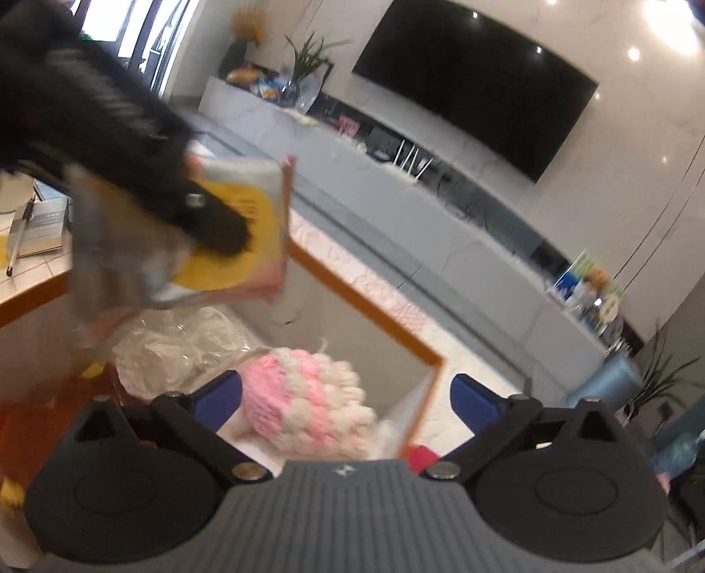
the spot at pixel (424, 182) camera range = 65 inches.
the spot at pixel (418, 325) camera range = 18 inches.
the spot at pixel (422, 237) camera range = 61 inches.
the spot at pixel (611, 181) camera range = 46 inches.
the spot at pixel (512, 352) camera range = 56 inches.
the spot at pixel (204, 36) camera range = 63 inches.
